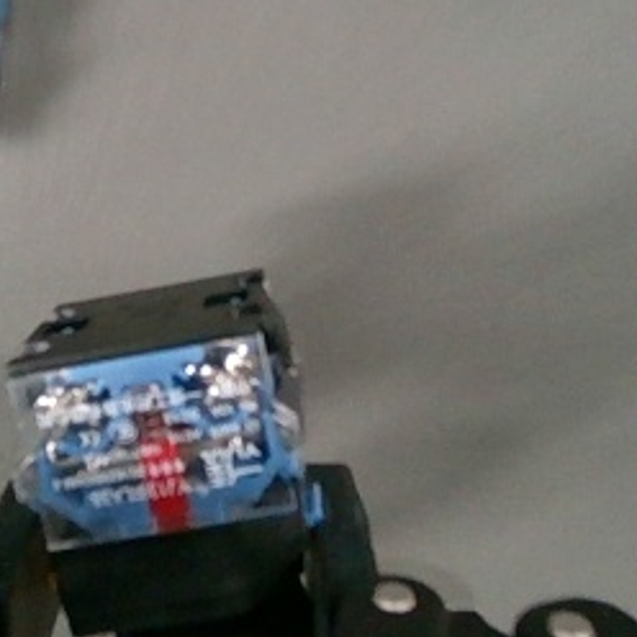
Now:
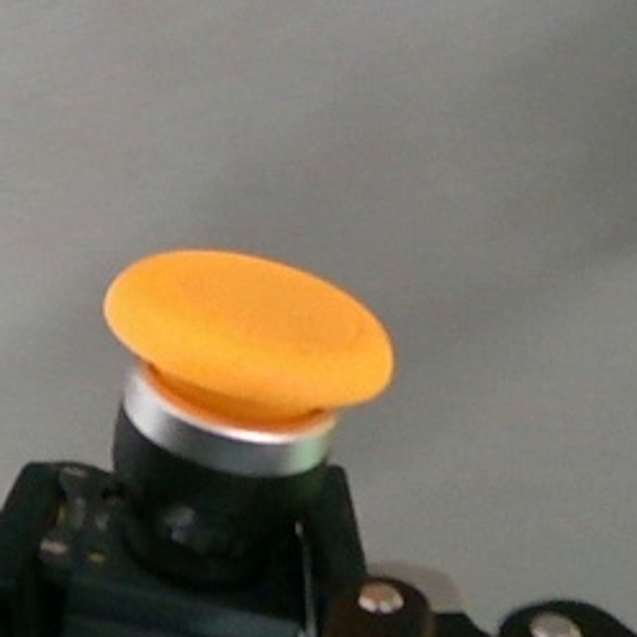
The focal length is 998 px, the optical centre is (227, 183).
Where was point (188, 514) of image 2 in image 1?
moved
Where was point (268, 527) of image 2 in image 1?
moved
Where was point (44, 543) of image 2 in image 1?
on the gripper
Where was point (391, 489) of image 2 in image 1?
out of view
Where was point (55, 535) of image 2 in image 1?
on the gripper
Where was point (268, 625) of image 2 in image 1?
moved
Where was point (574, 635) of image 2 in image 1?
on the gripper
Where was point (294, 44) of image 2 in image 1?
out of view
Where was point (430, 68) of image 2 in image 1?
out of view
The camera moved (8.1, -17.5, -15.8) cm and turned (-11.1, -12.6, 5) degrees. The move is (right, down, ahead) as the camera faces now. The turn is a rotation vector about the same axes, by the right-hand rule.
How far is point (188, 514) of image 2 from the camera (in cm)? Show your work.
Match in image 1: it moved, so can't triangulate
Estimated depth ≈ 12.4 cm
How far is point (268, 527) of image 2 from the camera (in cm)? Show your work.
Match in image 1: it moved, so can't triangulate
Estimated depth ≈ 12.7 cm
